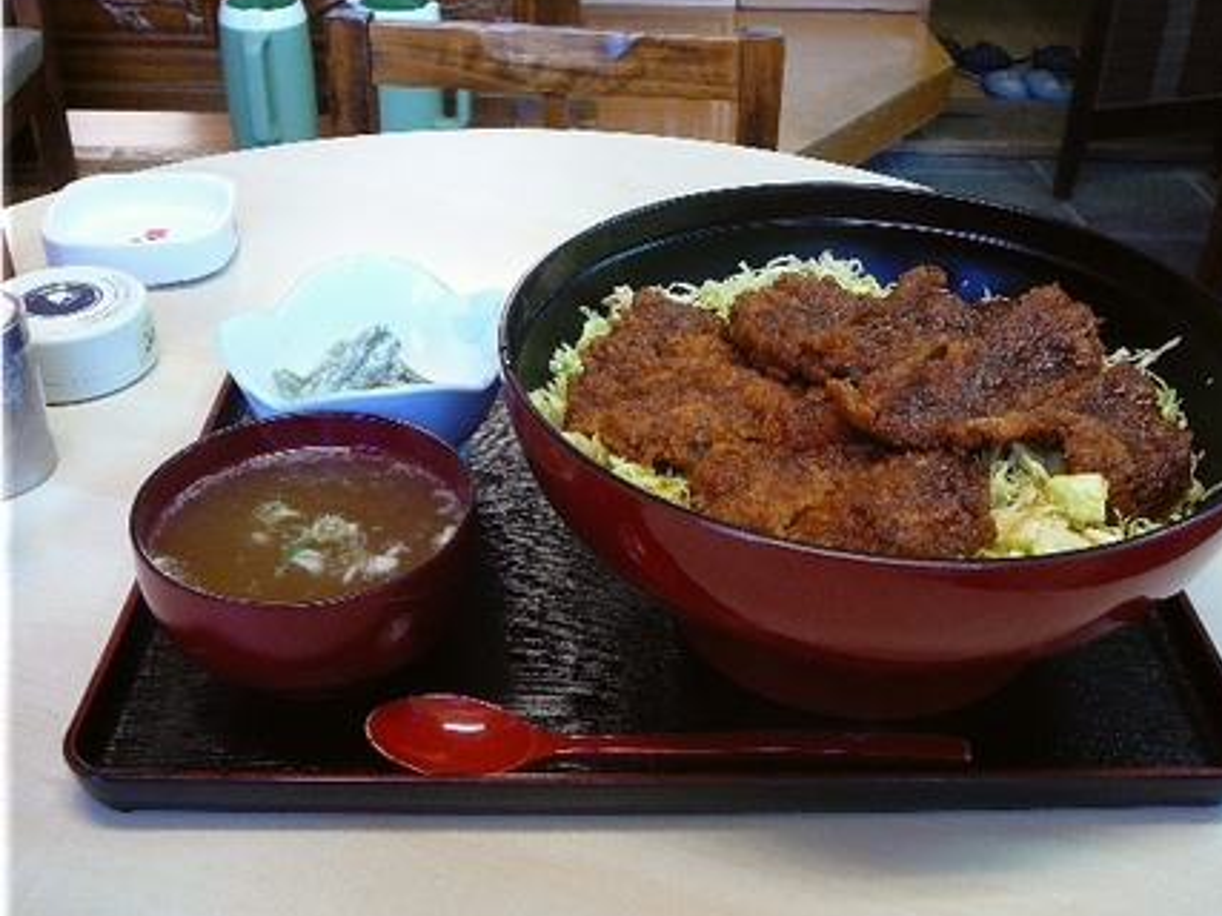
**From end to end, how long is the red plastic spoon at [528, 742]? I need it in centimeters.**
18.9 centimeters

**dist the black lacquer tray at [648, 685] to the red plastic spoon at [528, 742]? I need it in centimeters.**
5.1 centimeters

